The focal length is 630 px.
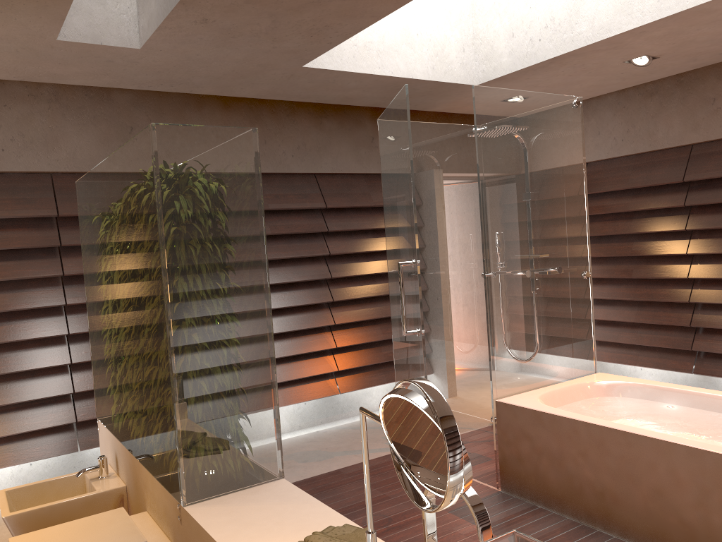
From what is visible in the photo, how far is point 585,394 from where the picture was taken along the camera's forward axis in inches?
142

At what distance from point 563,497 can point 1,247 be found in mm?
3487

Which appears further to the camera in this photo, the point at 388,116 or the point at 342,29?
the point at 388,116

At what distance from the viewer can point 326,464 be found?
4.02m

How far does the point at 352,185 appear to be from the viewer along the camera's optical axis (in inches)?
208

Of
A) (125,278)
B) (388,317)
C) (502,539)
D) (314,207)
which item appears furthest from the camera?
(388,317)

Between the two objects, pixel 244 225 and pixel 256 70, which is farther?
pixel 256 70

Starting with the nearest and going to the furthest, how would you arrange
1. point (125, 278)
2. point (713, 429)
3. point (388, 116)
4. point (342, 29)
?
point (125, 278), point (713, 429), point (342, 29), point (388, 116)

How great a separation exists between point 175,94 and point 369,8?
2.03m

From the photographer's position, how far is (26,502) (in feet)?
9.09

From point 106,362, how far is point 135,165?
3.67ft

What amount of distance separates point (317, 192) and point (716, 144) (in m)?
3.10

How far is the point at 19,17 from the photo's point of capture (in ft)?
9.08

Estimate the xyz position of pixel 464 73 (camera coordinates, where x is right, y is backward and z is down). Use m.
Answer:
(0.75, -4.53, -1.43)

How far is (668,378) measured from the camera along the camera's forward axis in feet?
17.4

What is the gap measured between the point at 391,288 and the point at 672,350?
2.68 m

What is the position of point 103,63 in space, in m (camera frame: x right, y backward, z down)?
(-1.44, -3.49, -1.16)

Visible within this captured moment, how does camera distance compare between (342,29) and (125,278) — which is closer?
(125,278)

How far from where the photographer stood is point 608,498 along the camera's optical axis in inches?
112

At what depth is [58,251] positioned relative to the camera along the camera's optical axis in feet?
13.5

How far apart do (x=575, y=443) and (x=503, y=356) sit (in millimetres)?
639

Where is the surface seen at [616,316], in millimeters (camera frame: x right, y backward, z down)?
(2243, -5487, 399)

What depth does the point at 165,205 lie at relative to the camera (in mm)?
1936
